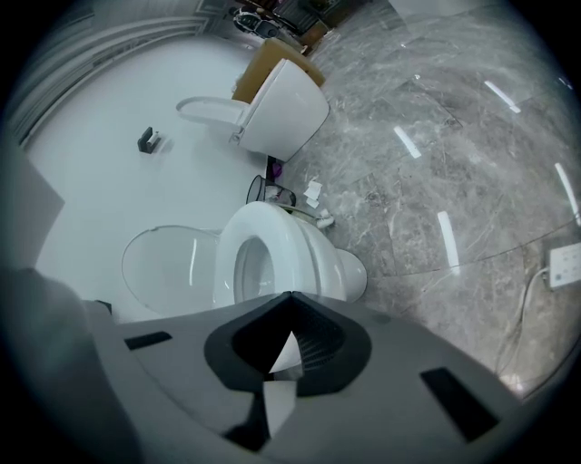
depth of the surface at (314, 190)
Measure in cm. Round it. 77 cm
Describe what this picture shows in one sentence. A fisheye view from above a gripper shows two white toilets with raised lids standing by a white wall on a shiny grey marbled floor, with a small bin and some bits of paper between them.
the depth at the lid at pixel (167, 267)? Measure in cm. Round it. 42 cm
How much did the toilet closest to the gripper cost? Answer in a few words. Can't tell from the photo.
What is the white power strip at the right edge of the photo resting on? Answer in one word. Floor
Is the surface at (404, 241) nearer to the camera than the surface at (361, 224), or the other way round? the surface at (404, 241)
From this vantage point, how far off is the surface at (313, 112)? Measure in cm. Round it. 75 cm
